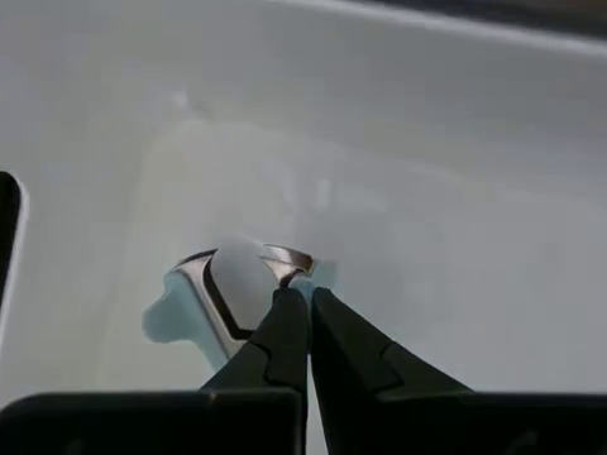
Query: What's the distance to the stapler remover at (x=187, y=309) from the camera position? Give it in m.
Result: About 0.120 m.
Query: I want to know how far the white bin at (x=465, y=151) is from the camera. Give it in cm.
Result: About 13.4 cm.
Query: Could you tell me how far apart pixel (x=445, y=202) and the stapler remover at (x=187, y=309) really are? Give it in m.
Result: About 0.087 m.
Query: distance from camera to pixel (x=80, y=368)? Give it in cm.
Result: About 13.5 cm.
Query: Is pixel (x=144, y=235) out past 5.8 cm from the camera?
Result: Yes.
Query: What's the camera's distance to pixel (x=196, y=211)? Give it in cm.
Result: About 14.3 cm.
